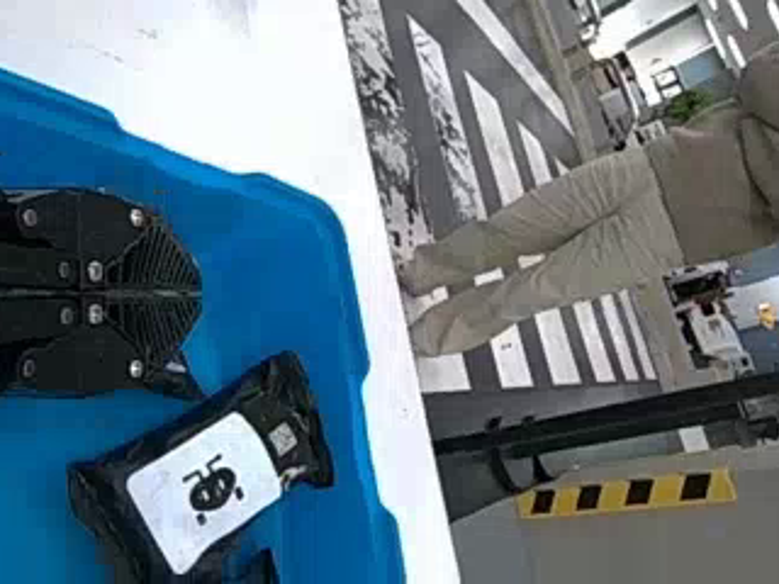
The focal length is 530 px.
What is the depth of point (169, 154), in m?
0.279
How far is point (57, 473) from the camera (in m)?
0.242
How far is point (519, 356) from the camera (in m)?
2.860
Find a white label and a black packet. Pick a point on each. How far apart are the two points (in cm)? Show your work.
White label: at (208, 485), depth ≈ 26.2 cm
Black packet: at (169, 495), depth ≈ 25.1 cm
Difference in the image plane ≈ 1.5 cm
Depth difference = 26.2 - 25.1 = 1.1 cm
Total distance = √(difference in the image plane² + depth difference²) = √(1.5² + 1.1²) = 1.9 cm
